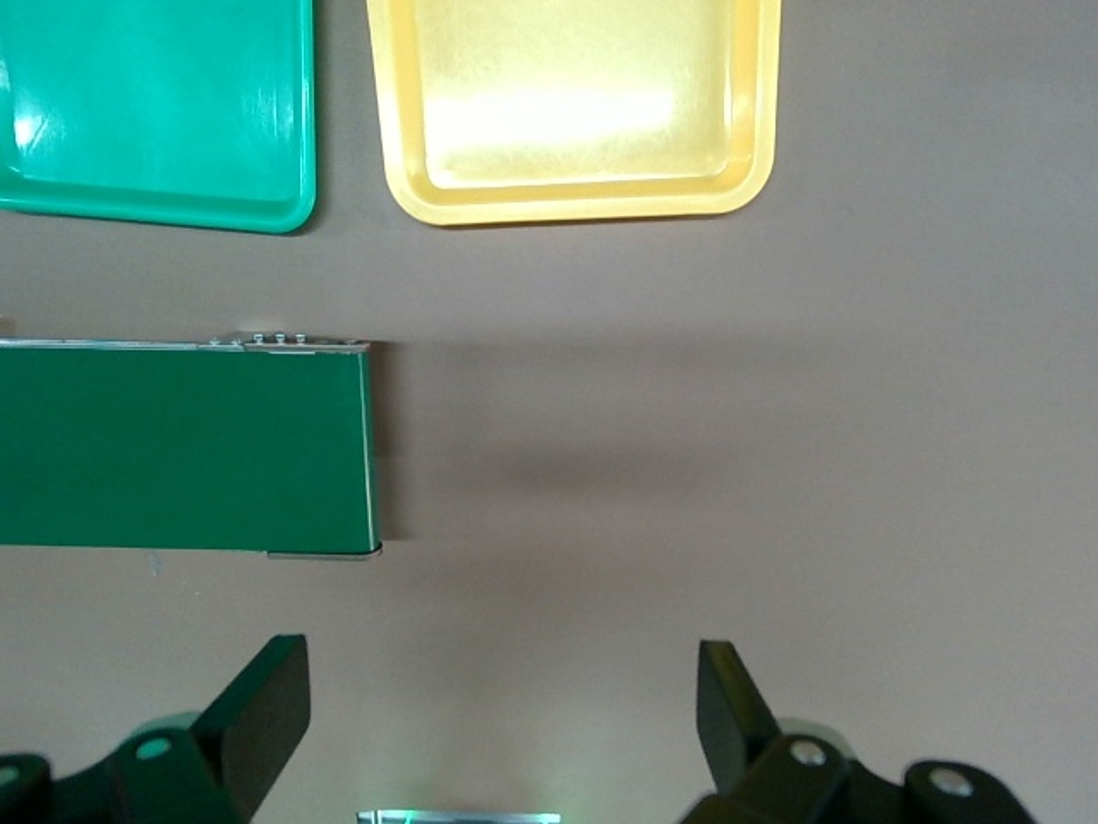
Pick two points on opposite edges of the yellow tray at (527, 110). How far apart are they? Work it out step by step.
Real span: about 26.4 cm
Edges: (380, 112), (774, 112)
Apparent span = 774 - 380 = 394 px
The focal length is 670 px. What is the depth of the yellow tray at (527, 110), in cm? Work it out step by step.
Distance from the camera = focal length * real span / apparent span = 670 * 26.4 / 394 = 44.9 cm
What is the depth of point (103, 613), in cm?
58.4
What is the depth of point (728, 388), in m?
0.518
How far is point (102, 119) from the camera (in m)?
0.470
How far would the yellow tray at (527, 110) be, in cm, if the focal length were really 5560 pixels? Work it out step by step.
Distance from the camera = focal length * real span / apparent span = 5560 * 26.4 / 394 = 372.5 cm
